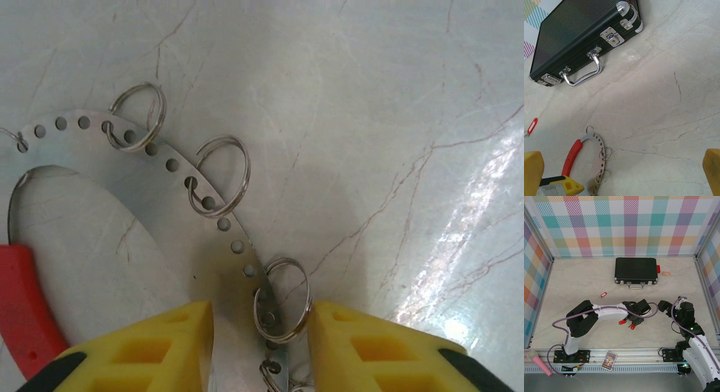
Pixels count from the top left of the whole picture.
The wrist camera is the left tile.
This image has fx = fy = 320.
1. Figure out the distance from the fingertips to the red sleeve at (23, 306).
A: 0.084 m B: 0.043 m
A
